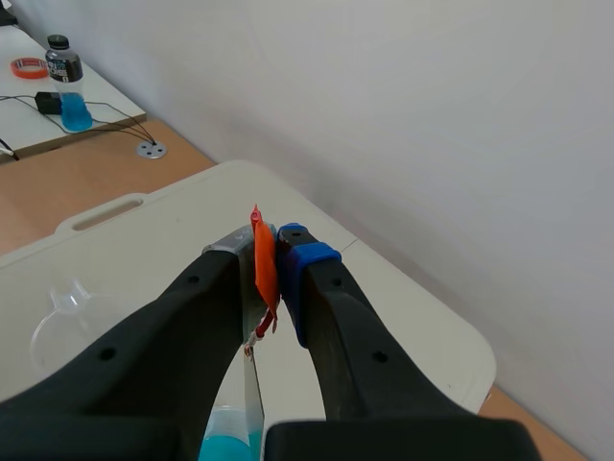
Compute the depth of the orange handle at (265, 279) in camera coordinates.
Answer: 111 millimeters.
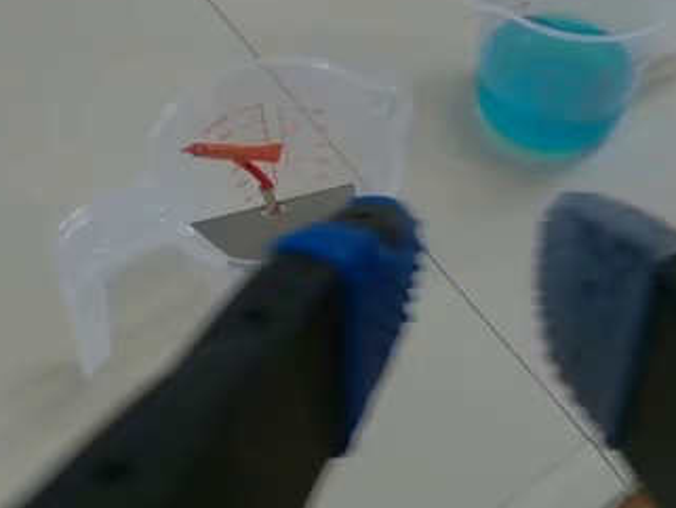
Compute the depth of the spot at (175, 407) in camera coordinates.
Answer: 89 millimeters.
